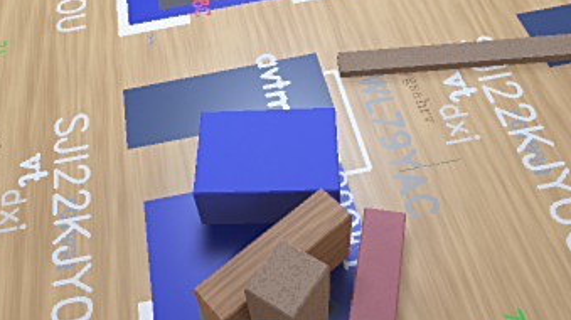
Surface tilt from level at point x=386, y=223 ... 0 degrees
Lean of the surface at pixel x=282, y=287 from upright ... 90 degrees
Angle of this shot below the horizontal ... 54 degrees
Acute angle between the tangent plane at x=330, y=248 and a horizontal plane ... 90 degrees
